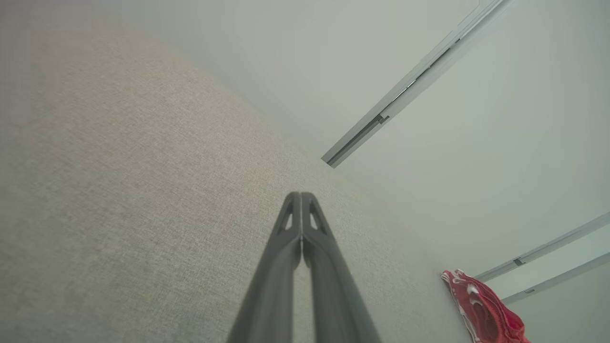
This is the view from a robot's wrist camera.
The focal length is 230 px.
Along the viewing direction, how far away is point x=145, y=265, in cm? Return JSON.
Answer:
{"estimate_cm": 15.7}
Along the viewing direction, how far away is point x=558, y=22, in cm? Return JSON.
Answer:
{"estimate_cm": 56.7}
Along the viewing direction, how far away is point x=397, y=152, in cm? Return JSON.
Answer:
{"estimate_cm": 80.9}
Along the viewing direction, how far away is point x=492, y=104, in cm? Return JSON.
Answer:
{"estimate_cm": 69.8}
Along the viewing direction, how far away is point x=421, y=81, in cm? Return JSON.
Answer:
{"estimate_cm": 68.5}
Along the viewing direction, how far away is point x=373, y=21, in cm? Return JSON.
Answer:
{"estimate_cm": 60.2}
